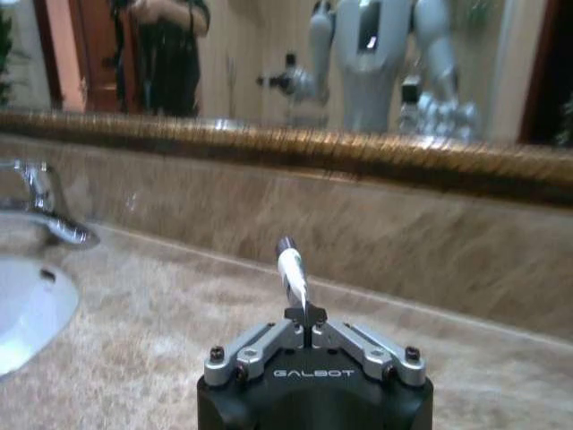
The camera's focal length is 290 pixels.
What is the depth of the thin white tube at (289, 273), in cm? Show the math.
Physical span ≈ 2.2 cm
Opposite edges: (280, 276), (304, 270)
Apparent span = √((304 − 280)² + (276 − 270)²) = 25 px
Depth = focal length × physical span ÷ apparent span = 290 × 2.2 ÷ 25 = 25.5 cm
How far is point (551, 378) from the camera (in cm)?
31.9
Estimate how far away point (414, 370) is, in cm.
12.3
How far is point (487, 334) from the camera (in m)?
0.372
